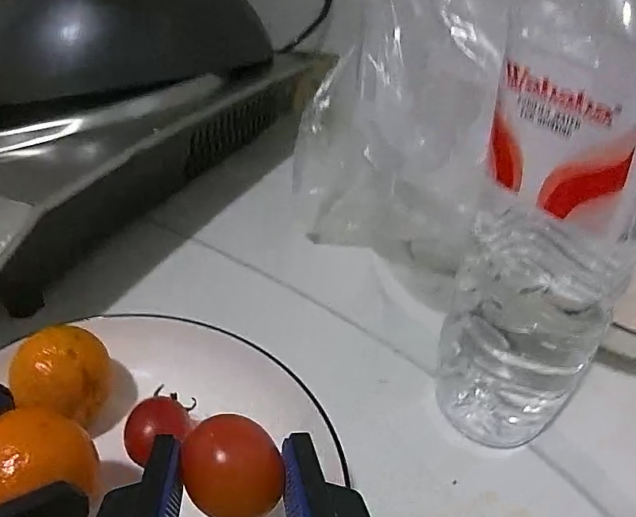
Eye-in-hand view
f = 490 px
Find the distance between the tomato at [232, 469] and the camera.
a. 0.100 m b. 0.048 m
a.
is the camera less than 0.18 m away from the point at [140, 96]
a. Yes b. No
b.
